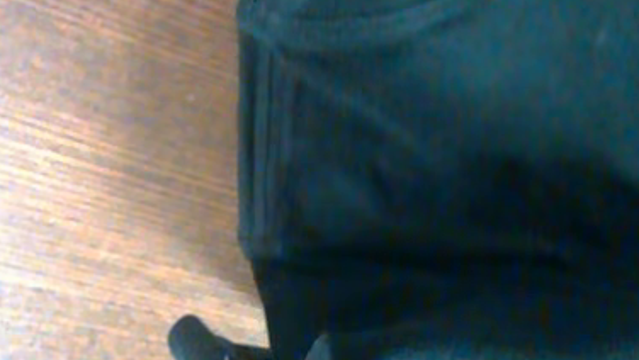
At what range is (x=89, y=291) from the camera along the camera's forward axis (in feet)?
0.522

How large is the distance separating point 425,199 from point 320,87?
46 mm

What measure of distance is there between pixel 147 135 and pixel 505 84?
0.323ft

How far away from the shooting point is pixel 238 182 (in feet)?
0.504

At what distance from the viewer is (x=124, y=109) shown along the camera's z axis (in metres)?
0.144

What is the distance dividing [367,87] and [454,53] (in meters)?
0.025

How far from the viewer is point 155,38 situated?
0.140 metres

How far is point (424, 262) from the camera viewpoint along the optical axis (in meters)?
0.168

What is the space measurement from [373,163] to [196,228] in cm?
5.3

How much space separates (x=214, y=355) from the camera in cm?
16.7

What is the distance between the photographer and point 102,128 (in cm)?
14.5

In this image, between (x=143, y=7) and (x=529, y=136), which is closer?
(x=143, y=7)

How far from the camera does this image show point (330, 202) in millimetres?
158

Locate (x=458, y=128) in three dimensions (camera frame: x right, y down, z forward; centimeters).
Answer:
(4.0, -1.5, 15.7)

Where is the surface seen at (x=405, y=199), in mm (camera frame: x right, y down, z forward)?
(26, 6, 161)

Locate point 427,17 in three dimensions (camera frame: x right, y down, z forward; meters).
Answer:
(0.028, -0.042, 0.143)

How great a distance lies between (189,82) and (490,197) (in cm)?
9.3

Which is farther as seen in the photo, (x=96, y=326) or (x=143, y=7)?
(x=96, y=326)

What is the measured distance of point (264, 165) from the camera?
15.1 cm

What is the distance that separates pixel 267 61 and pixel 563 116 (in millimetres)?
87

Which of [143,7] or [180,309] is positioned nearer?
[143,7]
